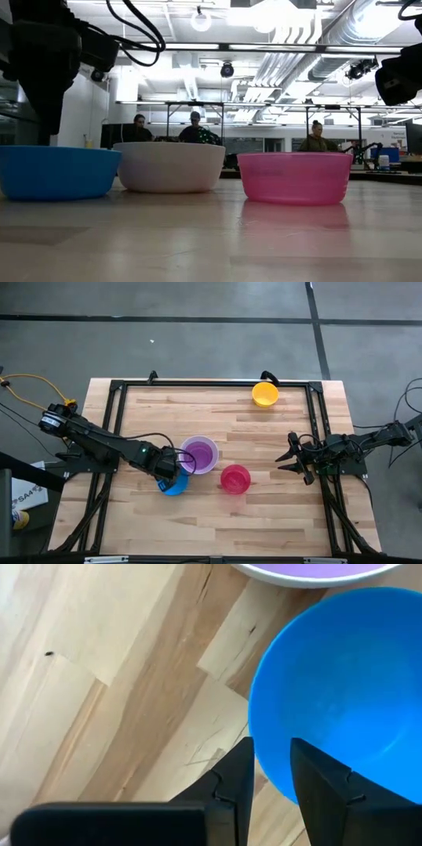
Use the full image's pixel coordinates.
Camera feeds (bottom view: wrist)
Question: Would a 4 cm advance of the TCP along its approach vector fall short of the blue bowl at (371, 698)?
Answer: Yes

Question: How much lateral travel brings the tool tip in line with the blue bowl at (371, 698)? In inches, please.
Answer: Right 2.7 in

